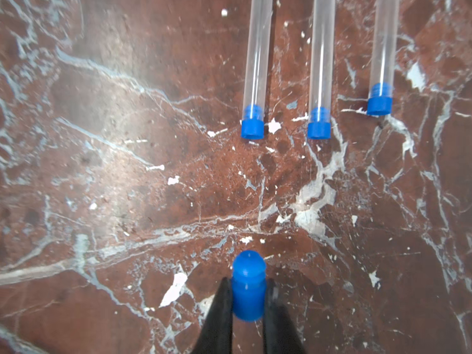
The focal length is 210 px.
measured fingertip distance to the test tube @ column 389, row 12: 0.21 m
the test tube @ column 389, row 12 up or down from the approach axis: up
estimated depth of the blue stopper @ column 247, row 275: 0.09 m
